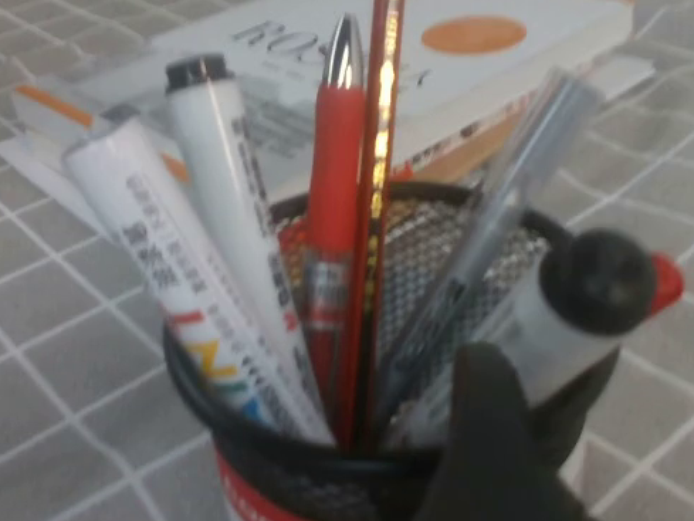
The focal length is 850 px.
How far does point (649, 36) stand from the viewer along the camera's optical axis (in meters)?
0.51

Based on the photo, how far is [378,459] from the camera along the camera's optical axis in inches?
5.63

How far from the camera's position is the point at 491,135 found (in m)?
0.40

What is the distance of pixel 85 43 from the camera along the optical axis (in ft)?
1.87

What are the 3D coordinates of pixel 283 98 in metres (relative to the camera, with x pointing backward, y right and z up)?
(-0.381, -0.029, 0.072)

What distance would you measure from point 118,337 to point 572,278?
23.2 centimetres

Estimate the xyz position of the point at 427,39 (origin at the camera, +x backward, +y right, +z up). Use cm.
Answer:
(-42.4, 4.0, 11.0)

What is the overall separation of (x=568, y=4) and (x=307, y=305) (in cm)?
31.0

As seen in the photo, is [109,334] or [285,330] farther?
[109,334]

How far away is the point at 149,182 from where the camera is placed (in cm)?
14.6

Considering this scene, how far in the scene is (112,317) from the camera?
1.077ft

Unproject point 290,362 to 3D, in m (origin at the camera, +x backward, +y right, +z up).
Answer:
(-0.183, -0.012, -0.022)

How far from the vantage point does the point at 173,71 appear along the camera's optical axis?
17.8 cm

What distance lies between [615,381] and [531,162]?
127 mm

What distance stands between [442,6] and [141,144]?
1.129 ft

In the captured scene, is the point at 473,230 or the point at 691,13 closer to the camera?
the point at 473,230

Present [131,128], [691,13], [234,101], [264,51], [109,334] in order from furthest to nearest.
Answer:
[691,13] → [264,51] → [109,334] → [234,101] → [131,128]

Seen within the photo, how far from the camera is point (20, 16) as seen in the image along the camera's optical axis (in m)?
0.62

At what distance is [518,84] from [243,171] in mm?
255

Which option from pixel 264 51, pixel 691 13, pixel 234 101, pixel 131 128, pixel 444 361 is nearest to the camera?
pixel 131 128

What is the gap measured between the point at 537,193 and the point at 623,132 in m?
0.25

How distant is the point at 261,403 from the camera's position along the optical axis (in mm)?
160

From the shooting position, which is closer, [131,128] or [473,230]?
[131,128]
